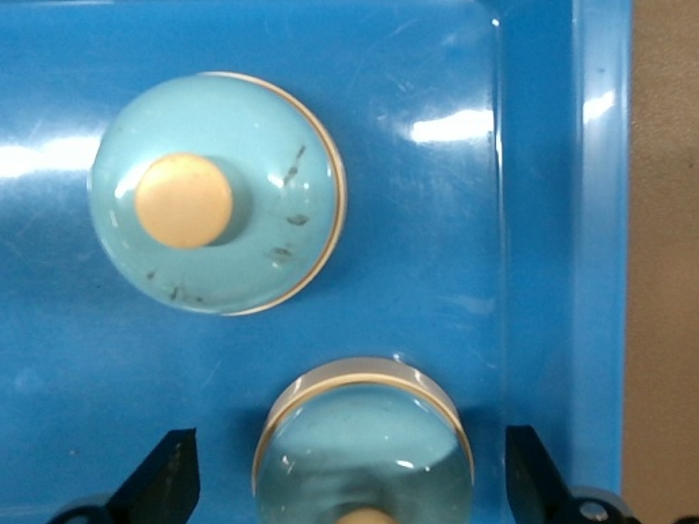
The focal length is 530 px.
Report the depth value at point (238, 463).

167 mm.

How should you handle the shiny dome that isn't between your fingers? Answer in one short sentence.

Grip it gently, since its smooth, glossy surface could slip or get scratched.

Which is closer to the camera if you compare point (496, 72) and the light-blue bell at (217, 195)?

The light-blue bell at (217, 195).

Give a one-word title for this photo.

Domes

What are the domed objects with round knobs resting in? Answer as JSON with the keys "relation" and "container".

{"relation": "in", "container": "blue tray"}

